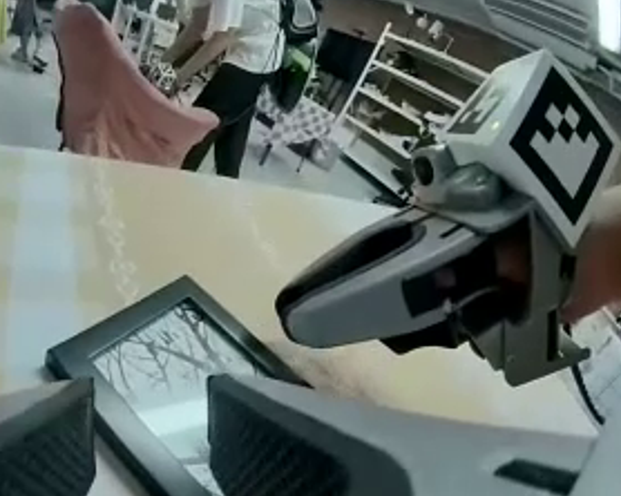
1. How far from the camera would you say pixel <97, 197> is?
24.2 cm
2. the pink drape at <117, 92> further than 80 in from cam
nope
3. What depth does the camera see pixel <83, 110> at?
98.0 cm
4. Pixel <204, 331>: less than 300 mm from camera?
yep
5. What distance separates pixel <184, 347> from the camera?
18.0 cm
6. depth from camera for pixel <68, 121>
101.0 cm
